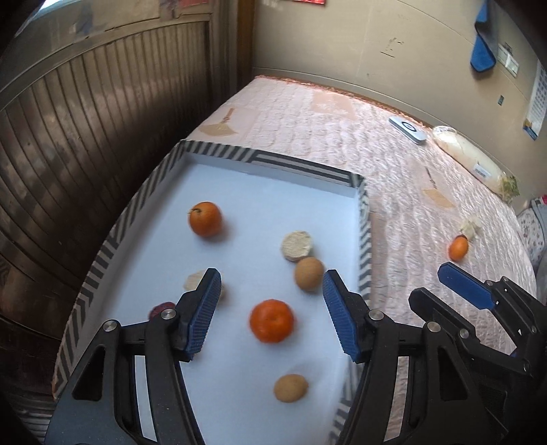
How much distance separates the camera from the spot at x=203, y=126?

about 13 inches

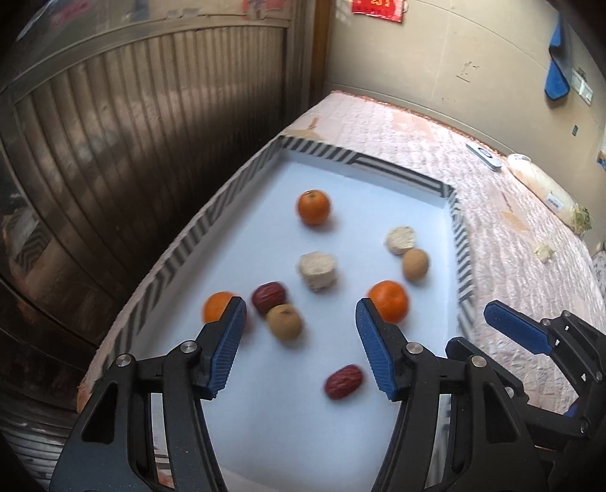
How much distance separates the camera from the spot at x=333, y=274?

about 7 inches

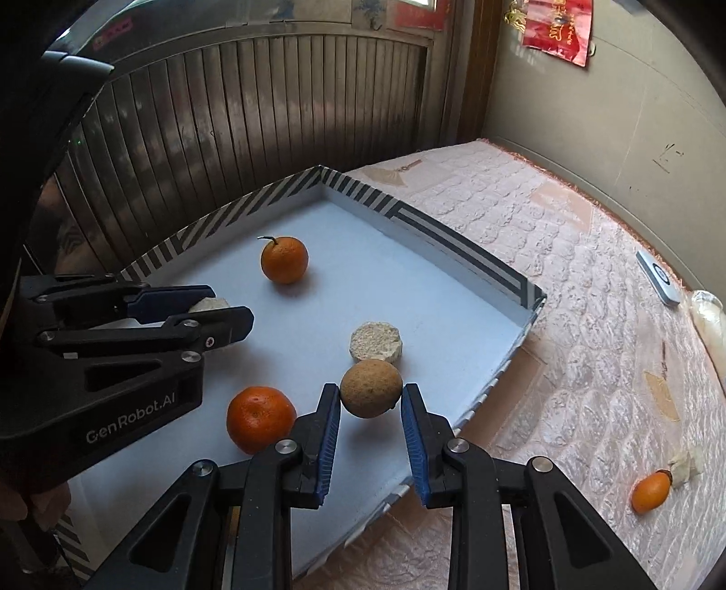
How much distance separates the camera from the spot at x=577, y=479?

about 4 inches

